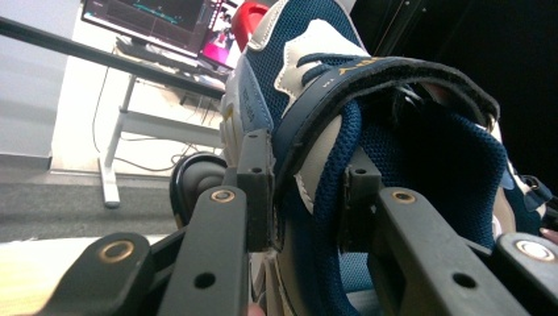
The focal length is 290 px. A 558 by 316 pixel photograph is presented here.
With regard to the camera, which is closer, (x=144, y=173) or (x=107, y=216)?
(x=107, y=216)

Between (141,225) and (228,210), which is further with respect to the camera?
(141,225)

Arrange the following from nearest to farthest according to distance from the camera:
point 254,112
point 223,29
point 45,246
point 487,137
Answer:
point 487,137 → point 254,112 → point 45,246 → point 223,29

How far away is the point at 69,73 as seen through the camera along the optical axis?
1.572 m

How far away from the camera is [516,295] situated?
55mm

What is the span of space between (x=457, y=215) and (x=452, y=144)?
2.6cm

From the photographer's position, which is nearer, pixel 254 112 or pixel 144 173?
pixel 254 112

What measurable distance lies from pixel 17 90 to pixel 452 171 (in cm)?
169.0

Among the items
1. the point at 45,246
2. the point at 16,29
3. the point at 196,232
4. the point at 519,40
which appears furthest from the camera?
the point at 519,40

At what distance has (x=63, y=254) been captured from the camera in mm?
436

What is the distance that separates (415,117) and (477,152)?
0.025 meters

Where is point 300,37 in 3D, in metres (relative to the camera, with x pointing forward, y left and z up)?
(0.157, -0.013, 0.066)

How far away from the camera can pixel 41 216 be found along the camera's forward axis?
122.9cm

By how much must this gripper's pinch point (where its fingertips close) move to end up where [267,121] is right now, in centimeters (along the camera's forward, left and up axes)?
(0.7, 1.5, 2.1)

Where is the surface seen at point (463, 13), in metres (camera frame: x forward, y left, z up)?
(1.485, -0.980, 0.755)

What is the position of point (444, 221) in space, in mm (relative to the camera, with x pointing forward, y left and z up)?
(65, -38, -15)

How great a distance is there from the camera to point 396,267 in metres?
0.070

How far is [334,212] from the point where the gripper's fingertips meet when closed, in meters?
0.031

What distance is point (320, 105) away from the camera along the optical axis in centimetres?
8.6

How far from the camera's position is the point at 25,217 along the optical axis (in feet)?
3.913

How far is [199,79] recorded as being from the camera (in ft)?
4.767

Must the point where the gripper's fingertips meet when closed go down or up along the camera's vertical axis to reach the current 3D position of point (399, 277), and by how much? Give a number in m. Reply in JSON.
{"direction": "down", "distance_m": 0.022}

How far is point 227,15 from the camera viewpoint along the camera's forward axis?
5.501 feet

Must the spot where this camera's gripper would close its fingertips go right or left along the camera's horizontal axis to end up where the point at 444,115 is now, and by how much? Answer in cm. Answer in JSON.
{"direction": "right", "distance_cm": 4.8}

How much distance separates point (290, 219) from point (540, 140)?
5.041 feet

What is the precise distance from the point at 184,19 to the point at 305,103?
1695mm

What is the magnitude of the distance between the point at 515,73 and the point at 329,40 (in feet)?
5.131
